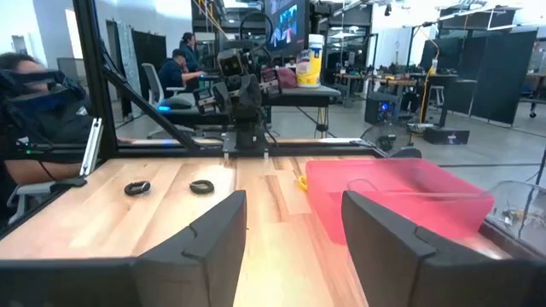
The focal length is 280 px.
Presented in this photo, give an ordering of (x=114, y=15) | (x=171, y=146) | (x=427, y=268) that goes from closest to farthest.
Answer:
1. (x=427, y=268)
2. (x=171, y=146)
3. (x=114, y=15)

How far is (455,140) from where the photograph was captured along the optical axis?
3868 millimetres

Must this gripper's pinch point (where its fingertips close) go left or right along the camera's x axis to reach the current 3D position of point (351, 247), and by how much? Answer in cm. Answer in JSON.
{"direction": "right", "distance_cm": 1.8}

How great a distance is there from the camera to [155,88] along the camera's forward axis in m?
3.26

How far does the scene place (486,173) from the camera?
2894mm

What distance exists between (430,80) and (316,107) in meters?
3.73

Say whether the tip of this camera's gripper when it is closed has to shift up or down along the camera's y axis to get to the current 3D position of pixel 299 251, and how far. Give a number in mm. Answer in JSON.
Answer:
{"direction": "down", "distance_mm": 114}

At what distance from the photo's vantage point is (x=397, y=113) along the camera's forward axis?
449.5 cm

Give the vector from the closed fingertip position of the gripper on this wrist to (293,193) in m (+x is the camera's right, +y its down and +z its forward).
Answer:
(0.036, 0.056, 0.442)

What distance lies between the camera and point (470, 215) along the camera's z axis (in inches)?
15.69

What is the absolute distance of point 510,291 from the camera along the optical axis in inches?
1.62

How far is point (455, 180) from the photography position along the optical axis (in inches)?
18.68

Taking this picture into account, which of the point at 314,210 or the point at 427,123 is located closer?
the point at 314,210

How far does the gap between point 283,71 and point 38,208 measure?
0.90 metres

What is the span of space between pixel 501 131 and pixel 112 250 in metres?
5.81

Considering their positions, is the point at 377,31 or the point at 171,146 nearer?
the point at 171,146

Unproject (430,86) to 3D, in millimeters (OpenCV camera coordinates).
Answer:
(2349, -1014, 4021)

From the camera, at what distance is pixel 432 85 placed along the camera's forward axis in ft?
13.12

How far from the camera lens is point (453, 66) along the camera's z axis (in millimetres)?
4643

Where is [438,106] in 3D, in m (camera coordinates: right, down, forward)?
(2.586, -0.759, 4.202)

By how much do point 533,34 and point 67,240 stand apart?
5.98 metres

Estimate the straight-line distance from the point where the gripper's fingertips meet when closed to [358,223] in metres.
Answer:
0.03

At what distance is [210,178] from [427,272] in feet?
1.90

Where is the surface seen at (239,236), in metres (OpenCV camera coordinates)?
(-0.010, 0.026, 0.087)

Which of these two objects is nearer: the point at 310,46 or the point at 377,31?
the point at 310,46

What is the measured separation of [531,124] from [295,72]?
5688mm

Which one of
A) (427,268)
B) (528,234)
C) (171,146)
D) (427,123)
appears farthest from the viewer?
(427,123)
